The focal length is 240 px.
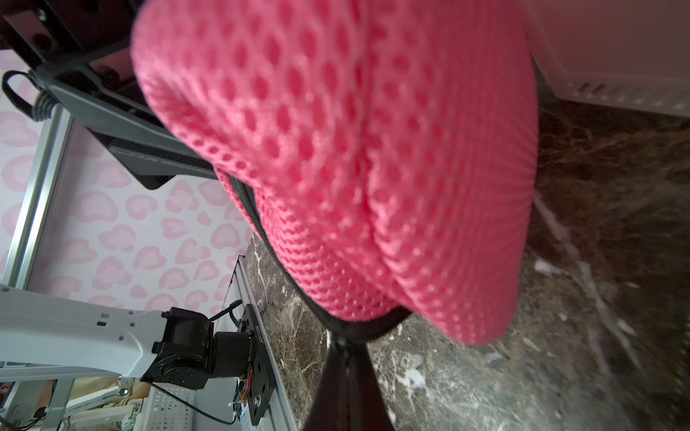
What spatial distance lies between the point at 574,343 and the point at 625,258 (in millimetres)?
43

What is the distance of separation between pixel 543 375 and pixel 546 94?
0.496ft

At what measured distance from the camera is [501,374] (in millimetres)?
135

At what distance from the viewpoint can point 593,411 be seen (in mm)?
106

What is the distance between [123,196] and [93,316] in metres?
0.359

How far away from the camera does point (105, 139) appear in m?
0.122

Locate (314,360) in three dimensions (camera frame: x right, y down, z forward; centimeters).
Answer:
(-3.2, 15.5, 27.9)

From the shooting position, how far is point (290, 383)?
0.310m

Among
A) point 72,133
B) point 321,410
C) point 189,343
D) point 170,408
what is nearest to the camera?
point 321,410

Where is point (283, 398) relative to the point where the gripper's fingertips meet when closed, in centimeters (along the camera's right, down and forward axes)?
(-7.8, 17.1, 21.9)

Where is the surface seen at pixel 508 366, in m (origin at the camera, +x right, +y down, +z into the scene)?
(0.092, 0.077, 0.134)

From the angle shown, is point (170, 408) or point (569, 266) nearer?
point (569, 266)

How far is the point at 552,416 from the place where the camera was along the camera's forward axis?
11.5cm

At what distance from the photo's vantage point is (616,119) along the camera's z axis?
122mm

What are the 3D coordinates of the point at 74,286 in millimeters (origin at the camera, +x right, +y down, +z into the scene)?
(-595, 145, 536)

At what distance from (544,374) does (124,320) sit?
16.56 inches

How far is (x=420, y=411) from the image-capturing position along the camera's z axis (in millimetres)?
167

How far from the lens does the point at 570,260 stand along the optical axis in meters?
0.123

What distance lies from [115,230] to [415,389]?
0.687 meters

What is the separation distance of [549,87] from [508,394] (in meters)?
0.171

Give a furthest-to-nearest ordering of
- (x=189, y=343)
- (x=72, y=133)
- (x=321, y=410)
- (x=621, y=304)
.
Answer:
(x=72, y=133) → (x=189, y=343) → (x=621, y=304) → (x=321, y=410)

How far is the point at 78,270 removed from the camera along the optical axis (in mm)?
533

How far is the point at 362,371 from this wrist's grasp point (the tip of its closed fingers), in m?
0.023

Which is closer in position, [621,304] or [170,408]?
[621,304]

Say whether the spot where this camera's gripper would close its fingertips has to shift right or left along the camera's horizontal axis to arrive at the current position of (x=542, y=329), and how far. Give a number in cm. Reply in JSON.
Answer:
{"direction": "right", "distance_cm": 10.4}

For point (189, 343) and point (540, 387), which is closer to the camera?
point (540, 387)

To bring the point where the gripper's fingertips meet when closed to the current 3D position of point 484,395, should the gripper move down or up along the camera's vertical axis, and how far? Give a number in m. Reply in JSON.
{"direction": "down", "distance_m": 0.046}
